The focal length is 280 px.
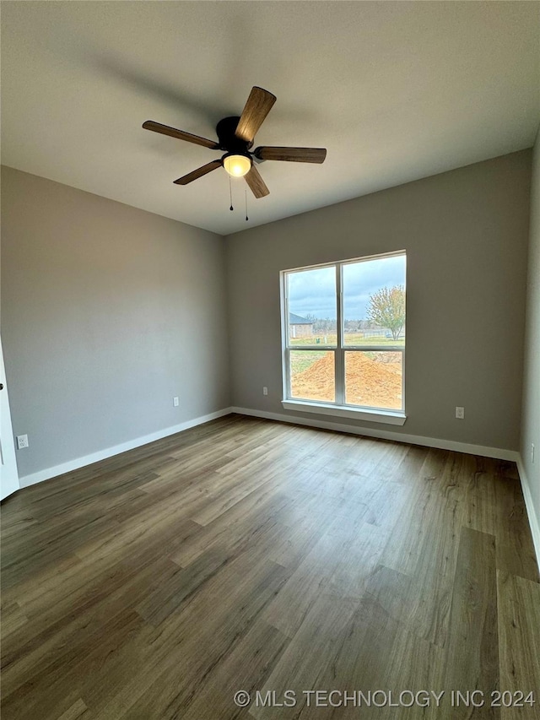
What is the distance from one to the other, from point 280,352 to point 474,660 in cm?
332

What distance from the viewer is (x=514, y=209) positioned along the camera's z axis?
2512 millimetres

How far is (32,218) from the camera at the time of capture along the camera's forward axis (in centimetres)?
254

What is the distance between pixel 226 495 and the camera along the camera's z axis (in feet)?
7.50

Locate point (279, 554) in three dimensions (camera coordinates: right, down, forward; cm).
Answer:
(6, 114, 166)

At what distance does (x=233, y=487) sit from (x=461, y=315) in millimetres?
2715

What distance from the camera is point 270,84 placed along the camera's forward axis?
170 cm

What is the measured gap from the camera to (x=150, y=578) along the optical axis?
1.53 meters

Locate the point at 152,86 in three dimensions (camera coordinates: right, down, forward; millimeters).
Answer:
(-702, -1632, 1686)

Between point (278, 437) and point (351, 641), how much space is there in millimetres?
2344

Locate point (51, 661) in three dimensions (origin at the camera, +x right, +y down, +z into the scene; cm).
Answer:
(-89, 122, 114)

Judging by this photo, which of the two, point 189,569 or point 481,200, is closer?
point 189,569

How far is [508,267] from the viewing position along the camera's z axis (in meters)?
2.57

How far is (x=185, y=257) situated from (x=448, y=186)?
3.14 metres

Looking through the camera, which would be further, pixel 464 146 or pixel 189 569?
pixel 464 146

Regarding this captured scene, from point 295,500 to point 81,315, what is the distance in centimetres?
273

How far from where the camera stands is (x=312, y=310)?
12.6 feet

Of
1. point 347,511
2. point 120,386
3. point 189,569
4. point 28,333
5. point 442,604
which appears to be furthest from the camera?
point 120,386

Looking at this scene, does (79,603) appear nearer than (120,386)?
Yes

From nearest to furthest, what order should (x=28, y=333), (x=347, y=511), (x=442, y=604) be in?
(x=442, y=604) → (x=347, y=511) → (x=28, y=333)

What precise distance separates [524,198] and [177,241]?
3704mm

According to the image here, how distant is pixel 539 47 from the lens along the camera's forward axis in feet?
4.93

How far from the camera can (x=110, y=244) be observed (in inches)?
122
